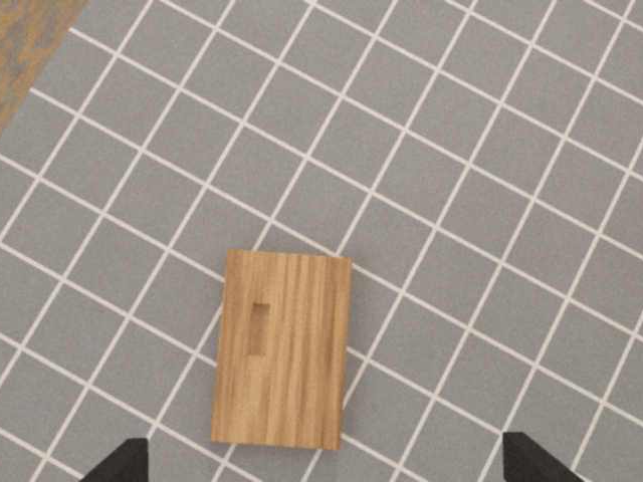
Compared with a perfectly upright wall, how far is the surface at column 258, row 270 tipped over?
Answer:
approximately 90 degrees
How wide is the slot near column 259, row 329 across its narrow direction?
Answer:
approximately 0.3 inches
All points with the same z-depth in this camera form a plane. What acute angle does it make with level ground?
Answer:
approximately 7 degrees
